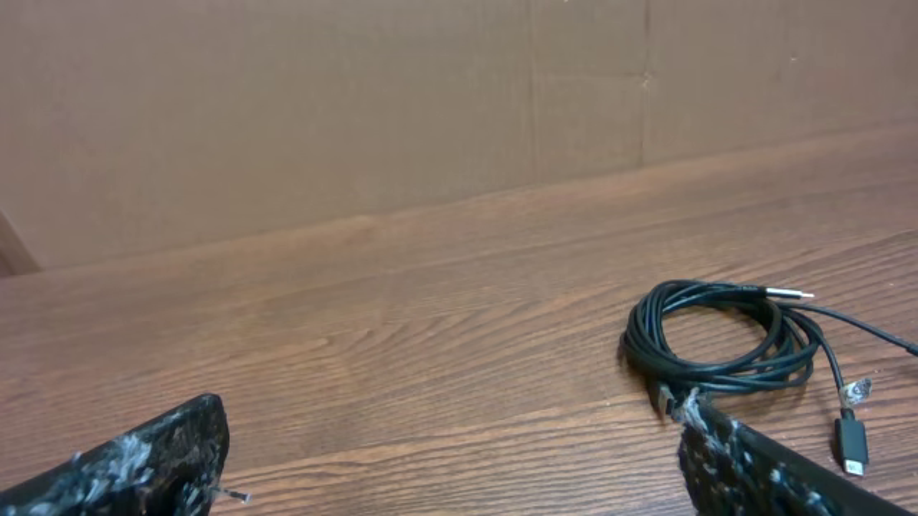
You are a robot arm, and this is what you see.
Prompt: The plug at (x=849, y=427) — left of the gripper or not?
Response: No

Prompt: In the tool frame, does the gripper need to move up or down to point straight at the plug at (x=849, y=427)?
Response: Down

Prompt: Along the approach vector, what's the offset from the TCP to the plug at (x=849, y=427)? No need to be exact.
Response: 11 centimeters

